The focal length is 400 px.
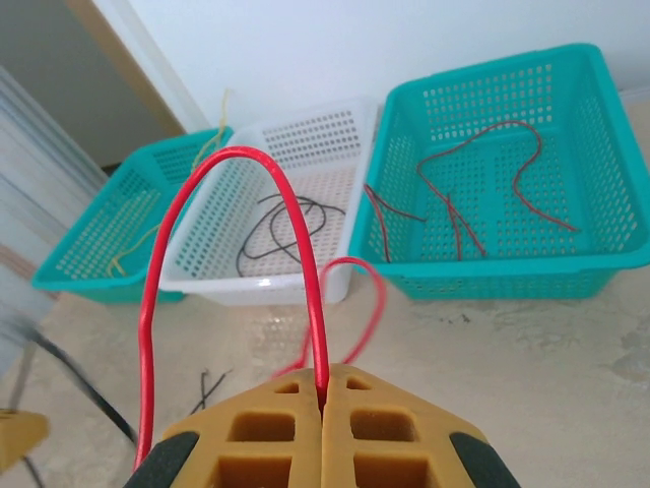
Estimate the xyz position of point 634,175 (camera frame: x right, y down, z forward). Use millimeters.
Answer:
(270, -57, 344)

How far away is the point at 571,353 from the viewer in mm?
369

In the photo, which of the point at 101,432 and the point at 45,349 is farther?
the point at 45,349

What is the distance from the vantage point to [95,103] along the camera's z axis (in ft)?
8.554

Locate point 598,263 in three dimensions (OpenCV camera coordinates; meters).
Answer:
(0.212, 0.017, 0.305)

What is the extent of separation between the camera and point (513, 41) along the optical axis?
594 mm

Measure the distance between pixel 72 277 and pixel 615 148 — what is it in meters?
0.778

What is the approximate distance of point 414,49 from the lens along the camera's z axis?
63.3 cm

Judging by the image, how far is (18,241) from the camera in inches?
30.44

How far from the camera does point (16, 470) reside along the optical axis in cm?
52.5

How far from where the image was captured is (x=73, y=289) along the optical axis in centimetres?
56.9

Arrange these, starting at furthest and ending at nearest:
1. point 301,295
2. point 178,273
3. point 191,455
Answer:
point 178,273 → point 301,295 → point 191,455

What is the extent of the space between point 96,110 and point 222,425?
3122 millimetres

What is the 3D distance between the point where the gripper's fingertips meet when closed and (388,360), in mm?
359

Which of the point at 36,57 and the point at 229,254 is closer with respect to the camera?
the point at 229,254

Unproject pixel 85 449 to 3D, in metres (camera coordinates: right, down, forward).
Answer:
(-0.301, 0.264, 0.504)

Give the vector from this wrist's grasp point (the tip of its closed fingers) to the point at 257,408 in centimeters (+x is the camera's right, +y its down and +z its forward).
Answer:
(-1.3, -0.4, -2.1)

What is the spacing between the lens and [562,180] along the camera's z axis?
1.626ft

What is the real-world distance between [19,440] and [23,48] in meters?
2.888

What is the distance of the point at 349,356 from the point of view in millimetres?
451

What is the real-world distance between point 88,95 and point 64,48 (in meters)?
0.306

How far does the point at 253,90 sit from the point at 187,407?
1.829 feet

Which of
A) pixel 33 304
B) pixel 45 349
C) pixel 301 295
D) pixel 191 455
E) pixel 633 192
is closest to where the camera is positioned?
pixel 191 455

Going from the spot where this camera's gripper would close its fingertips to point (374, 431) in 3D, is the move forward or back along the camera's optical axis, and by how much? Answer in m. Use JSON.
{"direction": "back", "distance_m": 0.020}

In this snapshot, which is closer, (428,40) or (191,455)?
(191,455)

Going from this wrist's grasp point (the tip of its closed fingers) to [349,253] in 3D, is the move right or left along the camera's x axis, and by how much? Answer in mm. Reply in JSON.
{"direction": "right", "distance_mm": 27}

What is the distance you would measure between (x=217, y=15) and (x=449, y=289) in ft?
1.889
